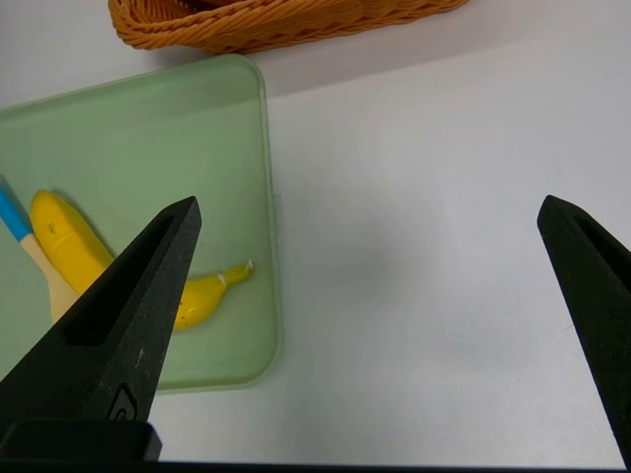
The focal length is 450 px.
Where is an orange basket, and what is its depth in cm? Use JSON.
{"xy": [309, 10], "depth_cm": 30.3}
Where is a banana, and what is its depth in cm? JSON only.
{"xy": [78, 255], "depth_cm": 33.8}
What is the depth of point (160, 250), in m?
0.093
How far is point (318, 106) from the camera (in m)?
0.361
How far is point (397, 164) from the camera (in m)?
0.336
